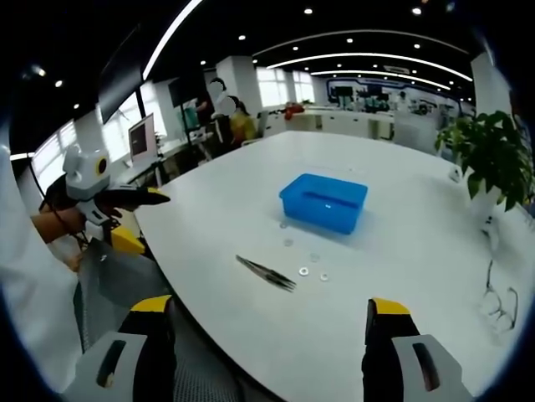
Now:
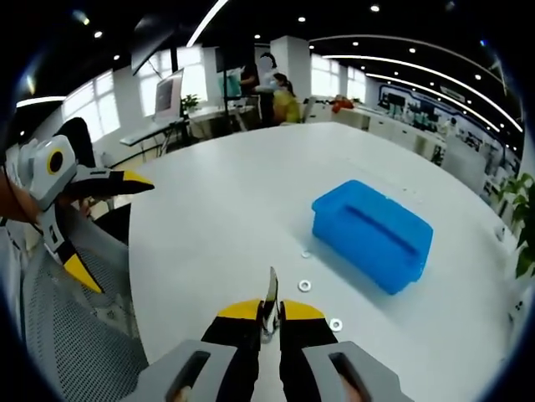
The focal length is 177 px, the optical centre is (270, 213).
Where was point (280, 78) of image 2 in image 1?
[233, 100]
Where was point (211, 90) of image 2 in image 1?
[170, 125]
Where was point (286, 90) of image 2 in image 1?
[239, 110]
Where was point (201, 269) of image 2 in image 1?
[220, 253]
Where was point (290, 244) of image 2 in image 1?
[272, 224]
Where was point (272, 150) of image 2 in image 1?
[242, 168]
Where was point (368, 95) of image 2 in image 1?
[316, 94]
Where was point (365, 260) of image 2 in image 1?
[321, 217]
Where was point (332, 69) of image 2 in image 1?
[277, 77]
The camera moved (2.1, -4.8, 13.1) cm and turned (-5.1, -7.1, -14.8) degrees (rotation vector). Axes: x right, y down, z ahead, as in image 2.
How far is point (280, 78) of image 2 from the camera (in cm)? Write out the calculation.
Match in image 1: (233, 100)
Lens distortion: too large to triangulate
Depth ≈ 154.0 cm
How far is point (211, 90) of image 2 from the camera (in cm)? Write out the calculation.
Match in image 1: (170, 125)
Lens distortion: too large to triangulate
Depth ≈ 357.3 cm
